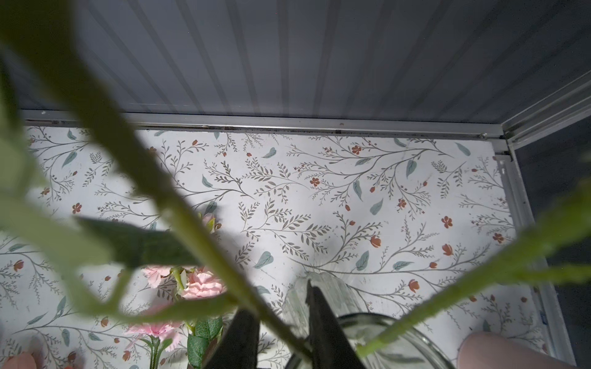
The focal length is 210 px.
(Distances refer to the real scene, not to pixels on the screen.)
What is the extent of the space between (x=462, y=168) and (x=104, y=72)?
59.2 cm

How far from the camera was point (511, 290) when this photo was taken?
0.970 ft

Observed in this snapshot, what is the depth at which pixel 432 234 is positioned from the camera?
32.1 cm

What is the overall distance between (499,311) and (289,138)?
390mm

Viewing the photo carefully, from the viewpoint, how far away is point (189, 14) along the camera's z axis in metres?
0.23

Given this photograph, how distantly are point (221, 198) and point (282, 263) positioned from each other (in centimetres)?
14.0

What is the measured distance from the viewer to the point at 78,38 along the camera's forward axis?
0.26m

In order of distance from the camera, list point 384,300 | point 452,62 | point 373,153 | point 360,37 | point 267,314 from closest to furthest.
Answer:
point 267,314 < point 360,37 < point 452,62 < point 384,300 < point 373,153

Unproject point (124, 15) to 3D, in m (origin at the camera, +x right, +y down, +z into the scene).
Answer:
(-0.182, -0.173, 0.232)

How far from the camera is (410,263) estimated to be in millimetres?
310

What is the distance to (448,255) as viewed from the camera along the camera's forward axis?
31.1 centimetres

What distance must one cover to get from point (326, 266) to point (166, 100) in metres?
0.37

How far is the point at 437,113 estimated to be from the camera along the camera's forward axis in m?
0.35

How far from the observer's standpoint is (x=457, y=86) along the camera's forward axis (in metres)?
0.29

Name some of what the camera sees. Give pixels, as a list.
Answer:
- green stem (197, 229)

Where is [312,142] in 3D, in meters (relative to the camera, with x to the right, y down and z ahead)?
(0.046, -0.064, 0.374)

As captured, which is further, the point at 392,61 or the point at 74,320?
the point at 74,320

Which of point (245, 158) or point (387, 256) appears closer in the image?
point (387, 256)
